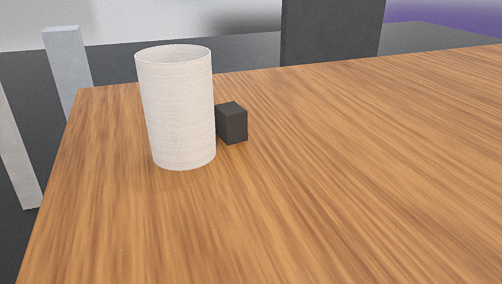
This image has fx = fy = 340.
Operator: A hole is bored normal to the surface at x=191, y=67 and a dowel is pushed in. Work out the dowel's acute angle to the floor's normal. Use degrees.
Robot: about 90 deg
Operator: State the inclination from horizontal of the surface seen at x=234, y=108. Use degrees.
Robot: about 0 deg
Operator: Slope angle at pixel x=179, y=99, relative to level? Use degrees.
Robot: about 90 deg
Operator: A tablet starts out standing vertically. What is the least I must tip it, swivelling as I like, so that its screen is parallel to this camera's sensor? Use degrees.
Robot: about 29 deg
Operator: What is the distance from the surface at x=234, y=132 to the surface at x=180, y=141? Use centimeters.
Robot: about 8 cm
